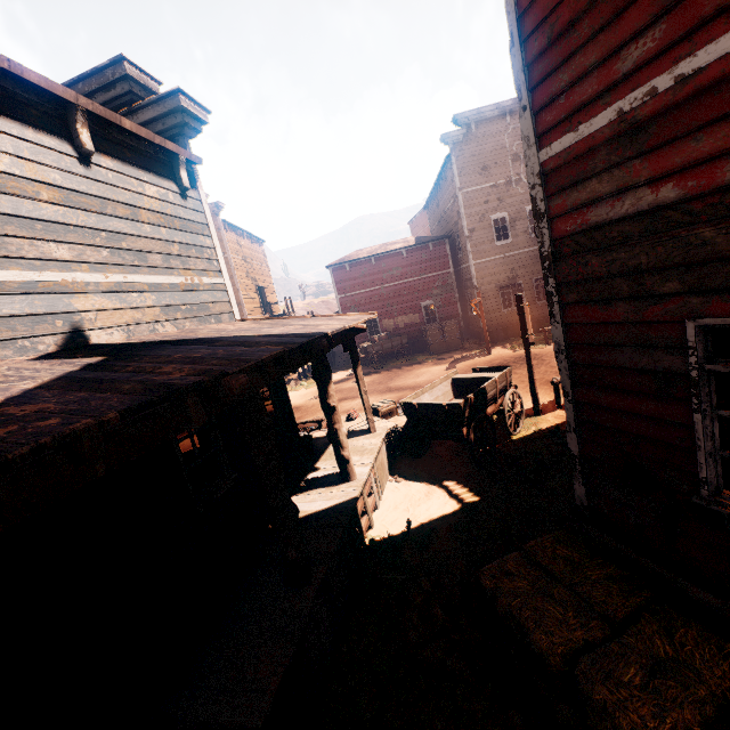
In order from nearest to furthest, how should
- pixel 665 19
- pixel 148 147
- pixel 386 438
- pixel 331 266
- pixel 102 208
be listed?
1. pixel 665 19
2. pixel 102 208
3. pixel 148 147
4. pixel 386 438
5. pixel 331 266

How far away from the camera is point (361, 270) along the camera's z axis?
24.6m

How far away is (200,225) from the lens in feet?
21.5

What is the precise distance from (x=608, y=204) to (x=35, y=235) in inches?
219

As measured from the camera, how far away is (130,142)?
17.3 ft

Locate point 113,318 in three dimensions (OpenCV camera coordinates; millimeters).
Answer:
(-3117, -572, 4523)

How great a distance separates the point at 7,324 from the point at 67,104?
9.51 ft

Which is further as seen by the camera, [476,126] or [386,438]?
[476,126]

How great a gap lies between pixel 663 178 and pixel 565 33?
1558 mm

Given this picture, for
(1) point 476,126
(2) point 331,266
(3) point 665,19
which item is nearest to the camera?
(3) point 665,19

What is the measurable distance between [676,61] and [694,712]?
4395 mm

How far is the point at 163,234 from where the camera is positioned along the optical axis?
562 centimetres

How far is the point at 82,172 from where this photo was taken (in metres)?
4.48

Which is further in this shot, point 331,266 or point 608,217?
point 331,266

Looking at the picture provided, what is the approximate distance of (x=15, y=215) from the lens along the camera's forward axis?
12.0 feet

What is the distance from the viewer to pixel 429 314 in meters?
25.7

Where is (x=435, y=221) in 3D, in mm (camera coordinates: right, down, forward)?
(5661, -11551, 29453)

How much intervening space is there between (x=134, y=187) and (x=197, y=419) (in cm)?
441

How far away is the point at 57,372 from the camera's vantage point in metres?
2.77

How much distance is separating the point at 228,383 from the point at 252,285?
24.8 meters

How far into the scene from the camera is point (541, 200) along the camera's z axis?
3695 mm

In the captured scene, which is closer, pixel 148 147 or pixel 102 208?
pixel 102 208

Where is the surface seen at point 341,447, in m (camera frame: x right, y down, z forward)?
(-0.41, 1.46, 6.43)
